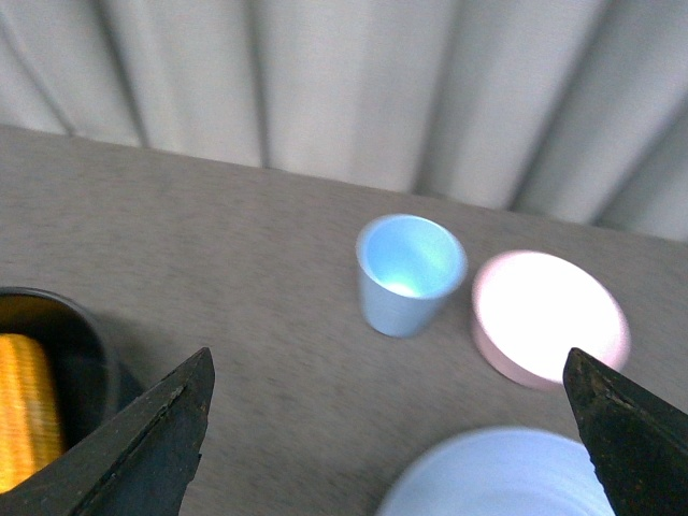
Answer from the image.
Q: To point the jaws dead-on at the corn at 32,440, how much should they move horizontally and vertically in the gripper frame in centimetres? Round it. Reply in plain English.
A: 20 cm to the left and 16 cm down should do it.
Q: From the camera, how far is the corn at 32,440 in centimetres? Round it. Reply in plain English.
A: About 26 cm.
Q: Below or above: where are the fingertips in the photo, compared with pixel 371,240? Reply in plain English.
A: In the photo, the fingertips are below pixel 371,240.
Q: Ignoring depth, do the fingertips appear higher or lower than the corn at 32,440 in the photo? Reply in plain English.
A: The fingertips are higher in the photo.
